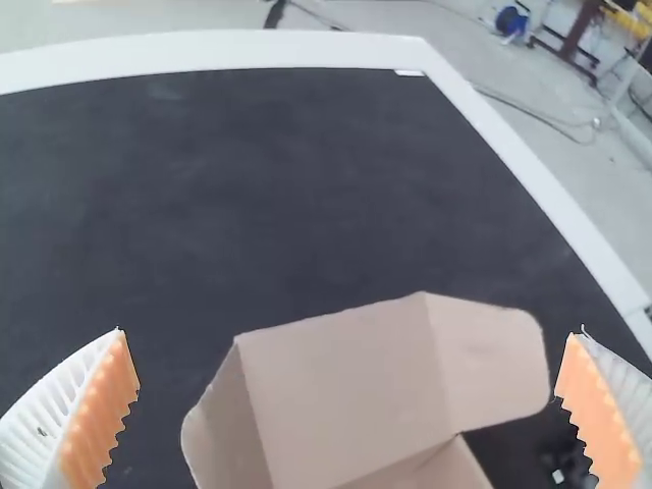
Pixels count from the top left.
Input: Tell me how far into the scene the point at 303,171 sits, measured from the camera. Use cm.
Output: I'd say 76.4 centimetres.
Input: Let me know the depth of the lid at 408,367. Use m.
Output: 0.430 metres or so.
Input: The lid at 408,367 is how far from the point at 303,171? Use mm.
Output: About 405 millimetres apart.
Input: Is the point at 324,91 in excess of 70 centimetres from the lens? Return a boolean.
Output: true
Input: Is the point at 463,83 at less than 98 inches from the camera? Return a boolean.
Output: true
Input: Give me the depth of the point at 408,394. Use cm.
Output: About 42.6 centimetres from the camera.
